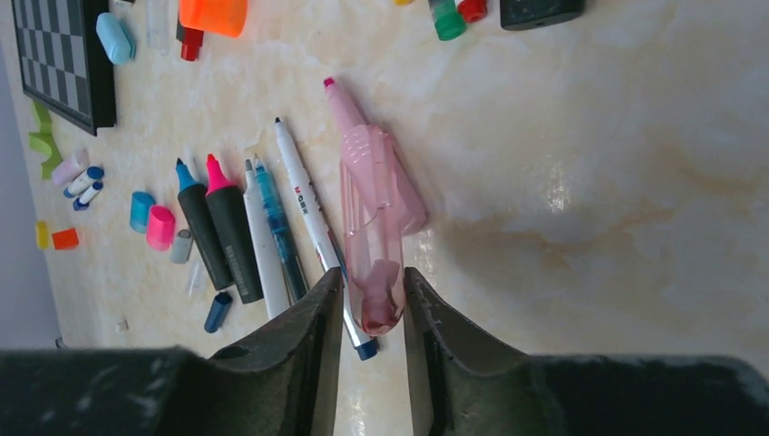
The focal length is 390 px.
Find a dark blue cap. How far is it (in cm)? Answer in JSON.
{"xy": [222, 300], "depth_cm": 27.9}
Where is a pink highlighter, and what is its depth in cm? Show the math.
Location: (385, 215)
Endpoints: (343, 207), (419, 198)
Size in pixels = sqrt((419 - 343)^2 + (207 - 198)^2) = 77 px
True size ≈ 3.1 cm
Depth = focal length * true size / size in pixels = 390 * 3.1 / 77 = 15.7 cm
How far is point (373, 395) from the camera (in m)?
0.201
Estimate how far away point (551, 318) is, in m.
0.135
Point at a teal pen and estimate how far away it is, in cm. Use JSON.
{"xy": [273, 208], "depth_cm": 22.2}
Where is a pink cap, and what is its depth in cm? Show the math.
Location: (161, 226)
Endpoints: (157, 250), (164, 207)
Size in pixels = sqrt((164 - 157)^2 + (250 - 207)^2) = 44 px
True size ≈ 3.7 cm
Depth = focal length * true size / size in pixels = 390 * 3.7 / 44 = 32.8 cm
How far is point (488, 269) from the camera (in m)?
0.148
